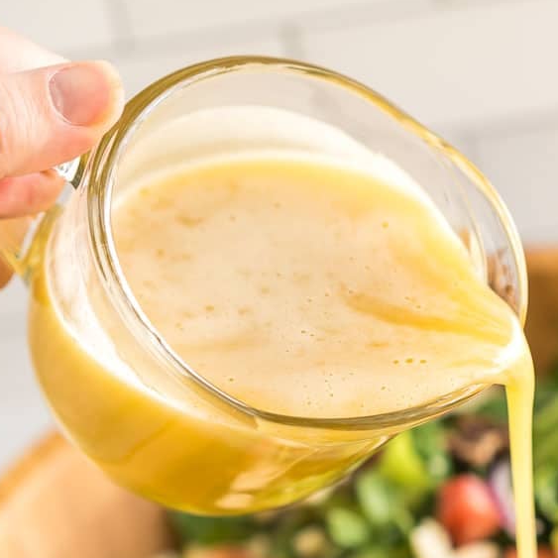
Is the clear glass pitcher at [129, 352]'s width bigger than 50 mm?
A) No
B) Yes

B

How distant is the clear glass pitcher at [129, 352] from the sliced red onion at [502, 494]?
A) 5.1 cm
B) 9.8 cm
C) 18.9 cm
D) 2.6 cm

C

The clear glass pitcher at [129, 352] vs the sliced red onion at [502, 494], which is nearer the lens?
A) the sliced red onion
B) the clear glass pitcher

B

